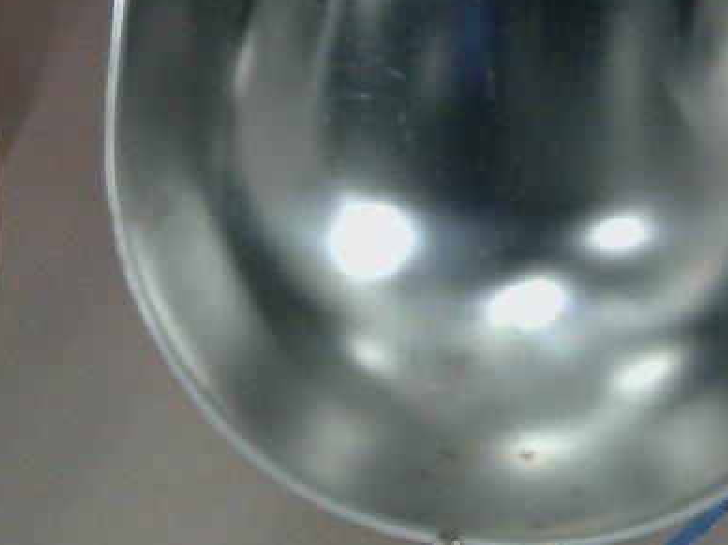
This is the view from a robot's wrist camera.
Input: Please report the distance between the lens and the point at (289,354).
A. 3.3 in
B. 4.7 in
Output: B.
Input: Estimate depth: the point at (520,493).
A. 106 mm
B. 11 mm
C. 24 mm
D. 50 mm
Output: A.
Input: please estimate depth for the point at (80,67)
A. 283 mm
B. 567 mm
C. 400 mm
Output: A.
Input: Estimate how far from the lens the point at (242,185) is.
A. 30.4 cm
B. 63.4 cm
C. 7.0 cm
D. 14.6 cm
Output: D.
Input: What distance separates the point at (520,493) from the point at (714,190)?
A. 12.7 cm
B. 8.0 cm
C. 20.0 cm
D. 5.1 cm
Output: D.
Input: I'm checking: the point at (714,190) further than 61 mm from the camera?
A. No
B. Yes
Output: B.
